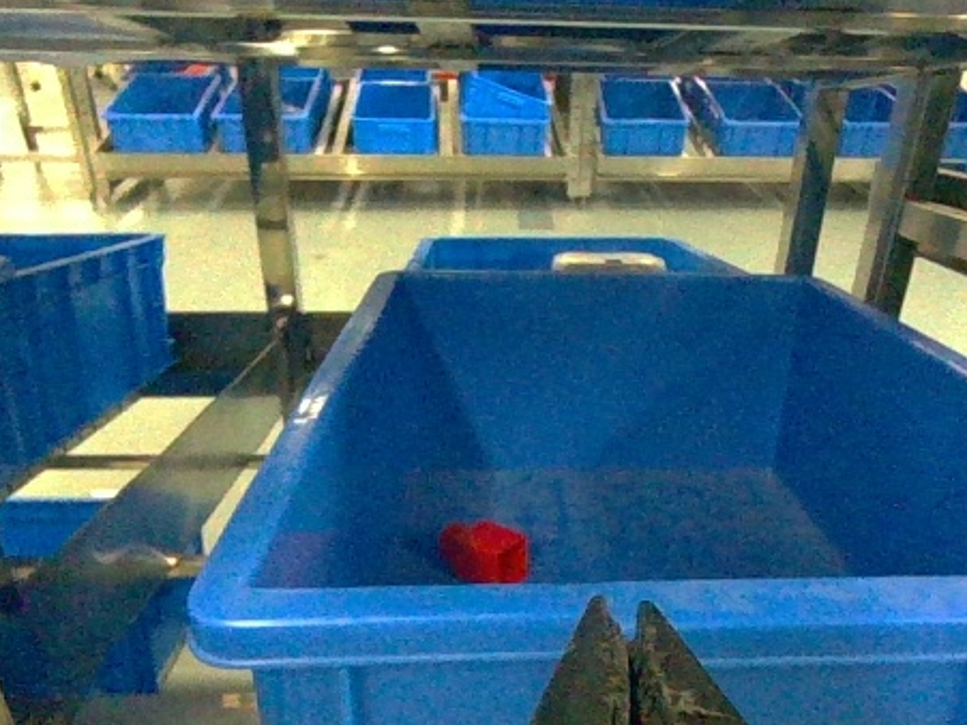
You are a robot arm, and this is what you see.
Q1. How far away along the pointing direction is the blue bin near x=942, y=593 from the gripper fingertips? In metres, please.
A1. The blue bin near x=942, y=593 is 0.115 metres ahead.

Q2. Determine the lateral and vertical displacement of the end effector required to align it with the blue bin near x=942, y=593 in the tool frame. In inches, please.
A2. Shift 4.2 inches to the right and 3.7 inches down.

